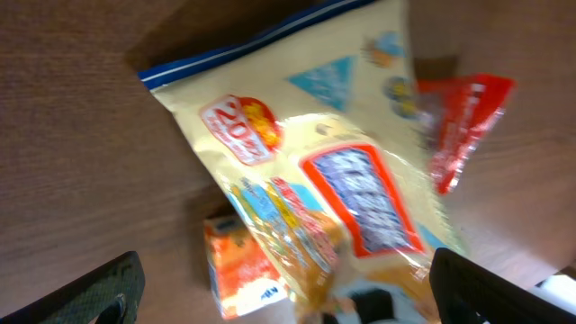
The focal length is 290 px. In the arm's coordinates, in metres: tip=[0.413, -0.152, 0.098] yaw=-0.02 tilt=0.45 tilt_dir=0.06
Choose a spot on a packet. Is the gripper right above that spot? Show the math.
Packet: pixel (247, 283)
Going straight down, the gripper lands at: (223, 166)
Error right in the image: about 0.009 m
Error up in the image: about -0.092 m
Image right, in the arm's axes = (cos(yaw), sin(yaw)) = (cos(-0.02), sin(-0.02)) = (1.000, -0.020)
Image up, in the arm's axes = (-sin(yaw), cos(yaw)) = (0.020, 1.000)
Move = error right * image right + error up * image up = 0.009 * (1.000, -0.020) + (-0.092) * (0.020, 1.000) = (0.007, -0.092) m
Goal = tip + move = (0.413, -0.152) + (0.007, -0.092) = (0.420, -0.244) m
Distance to move = sqrt(0.007^2 + (-0.092)^2) = 0.092 m
Lined up (within 0.02 m)? 0.092 >= 0.02, so no
